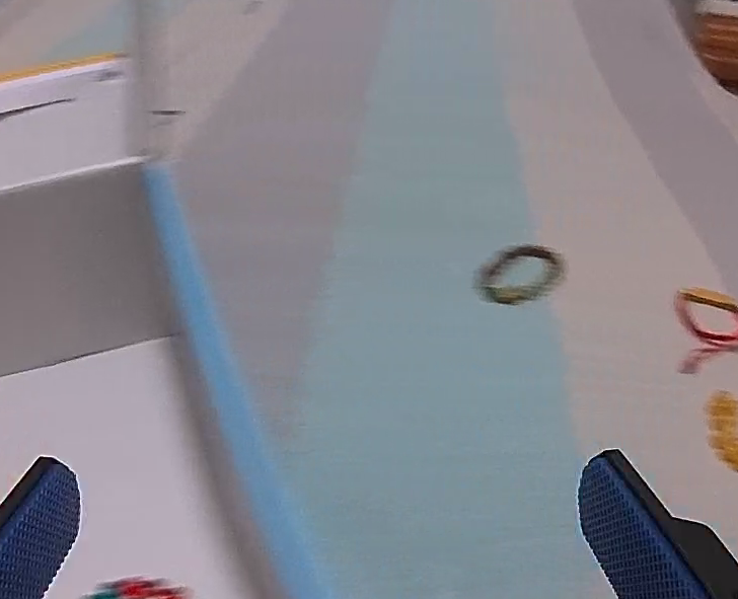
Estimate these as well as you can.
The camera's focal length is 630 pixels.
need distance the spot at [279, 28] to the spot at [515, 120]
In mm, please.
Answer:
364
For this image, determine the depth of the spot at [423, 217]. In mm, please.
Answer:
459
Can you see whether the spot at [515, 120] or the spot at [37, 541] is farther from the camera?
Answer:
spot at [515, 120]
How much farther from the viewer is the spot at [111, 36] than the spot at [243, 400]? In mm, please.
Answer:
548
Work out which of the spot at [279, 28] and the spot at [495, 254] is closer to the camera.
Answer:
spot at [495, 254]
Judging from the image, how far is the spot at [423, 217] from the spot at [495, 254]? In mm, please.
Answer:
64
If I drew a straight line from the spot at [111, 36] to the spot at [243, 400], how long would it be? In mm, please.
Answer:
737
